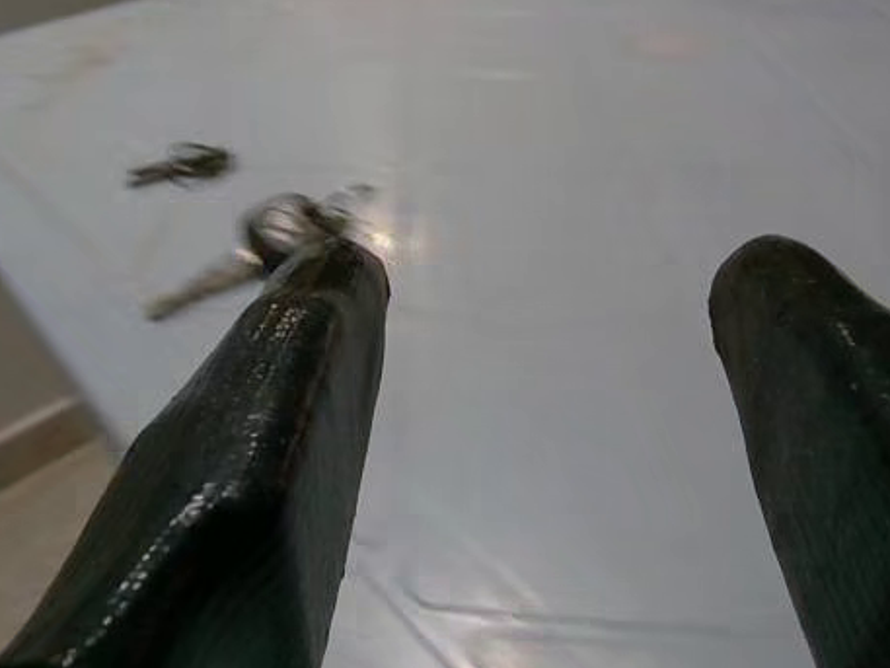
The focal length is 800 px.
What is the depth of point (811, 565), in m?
0.076
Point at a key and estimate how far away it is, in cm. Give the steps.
Position in the image: (193, 160)
Edges: (133, 167), (230, 156)
Apparent size = √((230 − 133)² + (167 − 156)²) = 98 px
True size ≈ 5.0 cm
Distance = focal length × true size ÷ apparent size = 800 × 5.0 ÷ 98 = 40.8 cm
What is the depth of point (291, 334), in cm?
7.3
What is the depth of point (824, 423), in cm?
7.2
